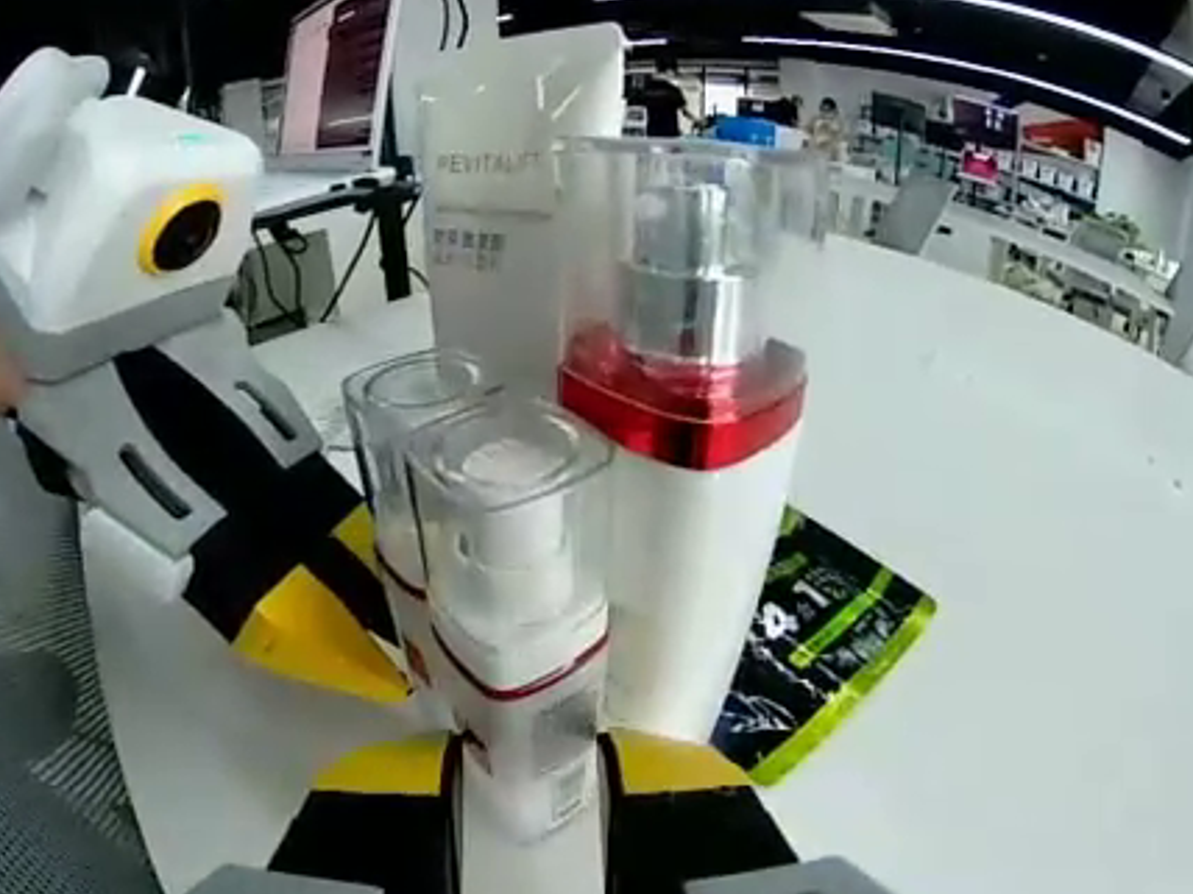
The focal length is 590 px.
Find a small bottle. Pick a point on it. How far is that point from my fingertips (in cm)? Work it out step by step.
Where the fingertips would meet: pixel (583, 712), depth ≈ 12.8 cm
Small bottle: pixel (505, 474), depth ≈ 8.7 cm
Forward = object depth − fingertip depth = 8.7 − 12.8 = -4.1 cm
Right of the fingertips ≈ -1.5 cm
Down from the fingertips ≈ -5.5 cm
Straight-line distance = √(forward² + right² + down²) = √((-4.1)² + (-1.5)² + (-5.5)²) = 7.0 cm
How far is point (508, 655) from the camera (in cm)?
9.5
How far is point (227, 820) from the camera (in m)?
0.141
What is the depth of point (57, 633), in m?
0.200
